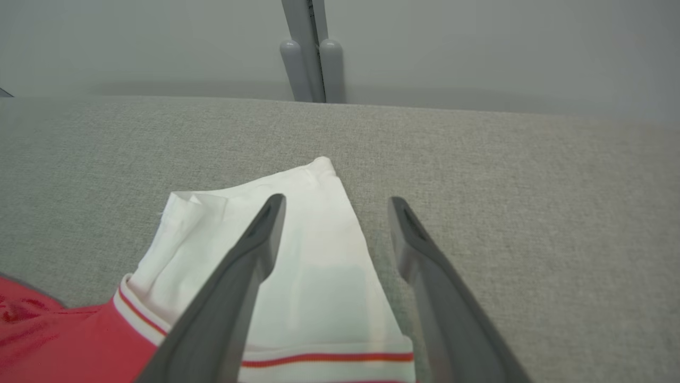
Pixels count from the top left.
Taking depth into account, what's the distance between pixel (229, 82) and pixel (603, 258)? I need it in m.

I get 0.599 m.

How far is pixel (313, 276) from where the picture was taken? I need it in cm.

It's about 14.5 cm away.

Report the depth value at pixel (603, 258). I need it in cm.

Approximately 14.1 cm.

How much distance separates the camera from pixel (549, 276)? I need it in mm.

Pixel (549, 276) sits about 138 mm away.

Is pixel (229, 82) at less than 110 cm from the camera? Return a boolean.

True

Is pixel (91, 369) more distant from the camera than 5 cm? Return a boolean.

True

